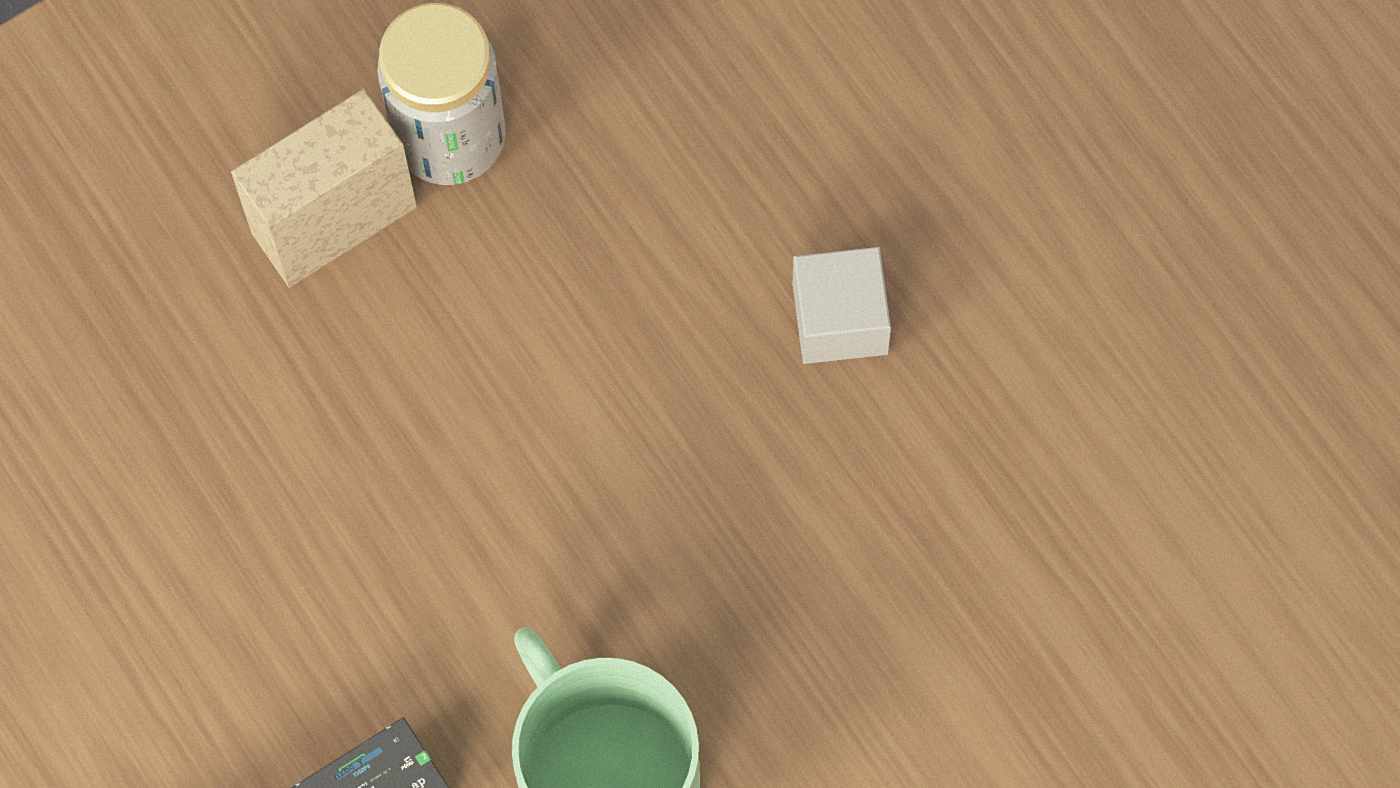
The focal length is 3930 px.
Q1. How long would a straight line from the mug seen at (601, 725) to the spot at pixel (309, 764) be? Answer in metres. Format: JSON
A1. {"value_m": 0.15}

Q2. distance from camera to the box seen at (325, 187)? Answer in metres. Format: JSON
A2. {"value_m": 1.98}

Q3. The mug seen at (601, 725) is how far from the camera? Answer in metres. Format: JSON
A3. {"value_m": 1.98}

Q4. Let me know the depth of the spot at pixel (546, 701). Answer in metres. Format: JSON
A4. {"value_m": 1.92}

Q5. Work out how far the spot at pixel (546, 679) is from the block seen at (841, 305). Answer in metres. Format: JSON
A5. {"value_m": 0.26}

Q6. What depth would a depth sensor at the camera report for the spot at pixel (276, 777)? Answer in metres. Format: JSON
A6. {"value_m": 1.98}

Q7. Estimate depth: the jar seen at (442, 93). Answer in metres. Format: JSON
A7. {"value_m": 1.97}

